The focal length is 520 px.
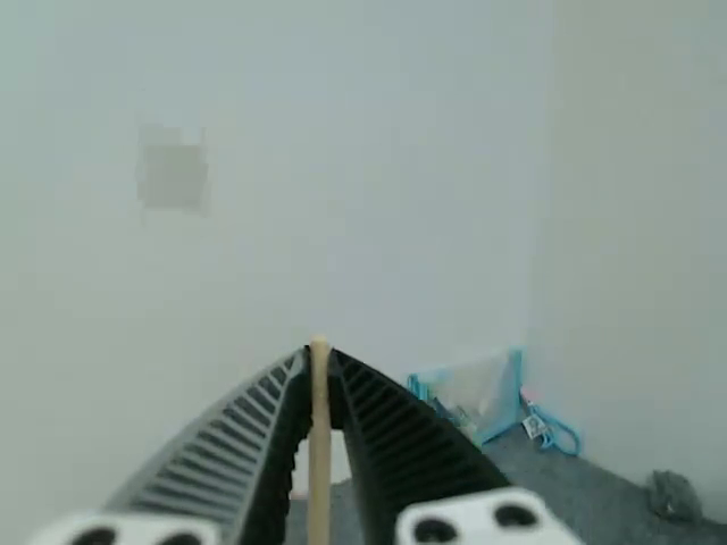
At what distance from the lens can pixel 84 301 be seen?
415 mm

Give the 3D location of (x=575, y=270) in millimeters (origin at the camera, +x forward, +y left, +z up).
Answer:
(681, -292, -5)

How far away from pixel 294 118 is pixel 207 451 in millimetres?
438

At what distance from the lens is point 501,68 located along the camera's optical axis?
25.57 inches

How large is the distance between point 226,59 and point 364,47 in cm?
15.1

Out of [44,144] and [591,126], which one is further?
[591,126]

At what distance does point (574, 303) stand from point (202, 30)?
0.547m

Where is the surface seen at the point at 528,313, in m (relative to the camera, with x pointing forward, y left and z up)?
(0.744, -0.253, -0.067)

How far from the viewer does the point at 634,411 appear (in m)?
0.634

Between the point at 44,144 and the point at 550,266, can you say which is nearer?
the point at 44,144

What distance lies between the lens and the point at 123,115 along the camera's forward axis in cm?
40.1

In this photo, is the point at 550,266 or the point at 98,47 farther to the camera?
the point at 550,266

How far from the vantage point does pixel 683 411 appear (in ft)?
1.945

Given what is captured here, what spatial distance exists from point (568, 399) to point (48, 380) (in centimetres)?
61.2

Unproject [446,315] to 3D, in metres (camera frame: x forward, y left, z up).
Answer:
(0.676, -0.123, -0.063)

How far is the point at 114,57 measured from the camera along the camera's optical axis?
387 mm

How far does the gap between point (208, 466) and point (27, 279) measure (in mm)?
375

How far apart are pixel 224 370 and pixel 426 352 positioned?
27.5cm

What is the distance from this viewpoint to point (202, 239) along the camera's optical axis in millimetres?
461

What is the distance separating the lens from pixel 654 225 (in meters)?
0.606

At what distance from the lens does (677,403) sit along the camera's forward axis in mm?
598
